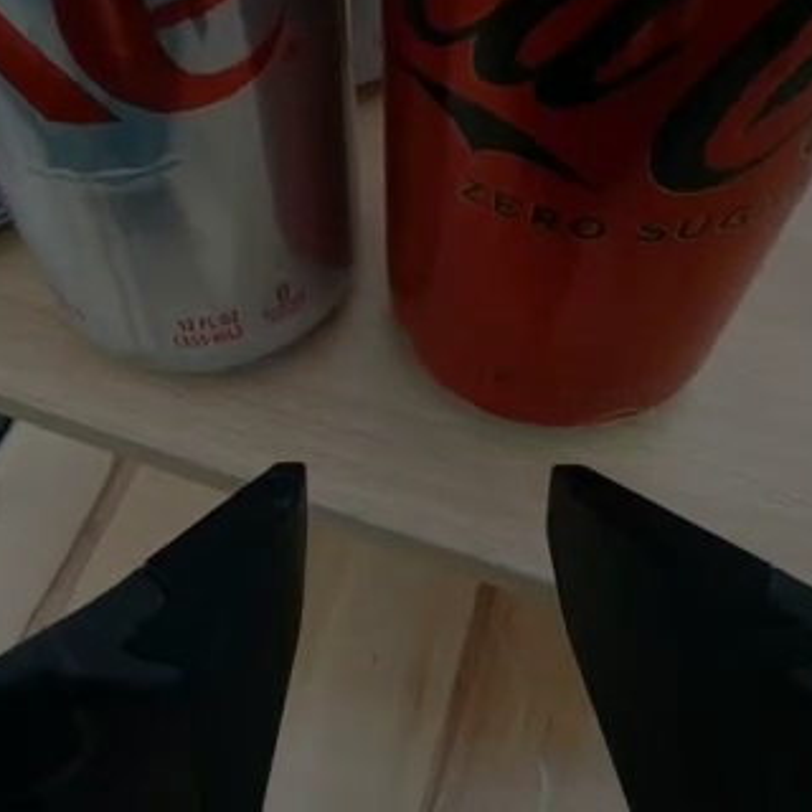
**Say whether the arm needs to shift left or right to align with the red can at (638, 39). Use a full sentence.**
From the hand's current position, the red can at (638, 39) is to the right.

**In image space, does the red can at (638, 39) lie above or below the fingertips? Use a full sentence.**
In the frame, the red can at (638, 39) is above the fingertips.

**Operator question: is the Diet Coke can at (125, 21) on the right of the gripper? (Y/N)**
N

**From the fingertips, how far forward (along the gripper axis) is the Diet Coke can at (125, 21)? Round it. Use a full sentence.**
In the gripper's forward direction, the gap from the tips to the Diet Coke can at (125, 21) measures 1 cm.

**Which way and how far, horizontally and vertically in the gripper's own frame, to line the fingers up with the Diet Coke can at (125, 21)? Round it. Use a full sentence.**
In the gripper's own frame, pointing the fingers straight at the Diet Coke can at (125, 21) calls for a shift of 4 cm to the left and 6 cm up.

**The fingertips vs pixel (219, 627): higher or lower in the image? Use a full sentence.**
The fingertips are higher in the image.

